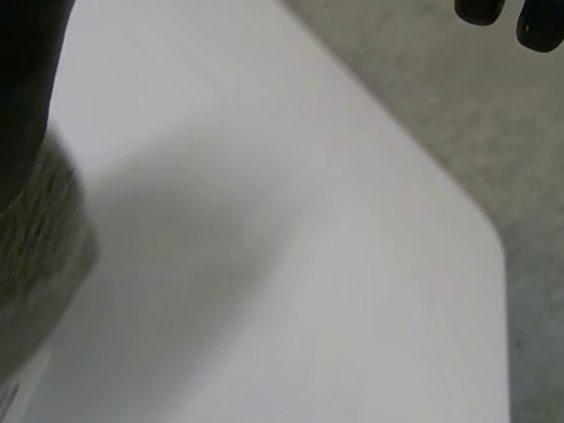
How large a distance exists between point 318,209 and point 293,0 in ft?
0.946

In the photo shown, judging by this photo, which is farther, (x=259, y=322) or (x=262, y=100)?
(x=262, y=100)

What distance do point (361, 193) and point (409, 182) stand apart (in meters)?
0.100

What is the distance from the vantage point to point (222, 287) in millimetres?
286

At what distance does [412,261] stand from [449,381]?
0.094 m

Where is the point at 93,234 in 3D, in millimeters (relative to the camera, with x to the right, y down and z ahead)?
(-83, 10, 255)

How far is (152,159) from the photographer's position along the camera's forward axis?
30.9cm

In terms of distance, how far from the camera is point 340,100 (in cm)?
52.7

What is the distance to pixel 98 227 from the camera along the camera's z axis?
25.9cm

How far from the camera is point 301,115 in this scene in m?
0.455

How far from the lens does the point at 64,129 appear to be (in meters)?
0.281

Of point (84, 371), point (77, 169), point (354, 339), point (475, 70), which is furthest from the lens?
point (475, 70)

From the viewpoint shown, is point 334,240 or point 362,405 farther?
point 334,240

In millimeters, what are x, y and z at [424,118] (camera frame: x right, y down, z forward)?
(154, -101, 593)

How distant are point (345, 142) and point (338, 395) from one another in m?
0.240

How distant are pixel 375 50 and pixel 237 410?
1.403ft

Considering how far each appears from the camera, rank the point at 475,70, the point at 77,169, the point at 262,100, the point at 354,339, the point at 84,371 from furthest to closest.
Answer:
the point at 475,70 → the point at 262,100 → the point at 354,339 → the point at 77,169 → the point at 84,371

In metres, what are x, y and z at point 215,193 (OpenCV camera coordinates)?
(-0.038, -0.011, 0.325)

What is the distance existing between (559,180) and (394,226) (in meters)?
0.248

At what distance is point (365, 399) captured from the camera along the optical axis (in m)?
0.310

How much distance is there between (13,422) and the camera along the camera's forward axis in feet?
0.640

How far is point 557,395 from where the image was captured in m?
0.717
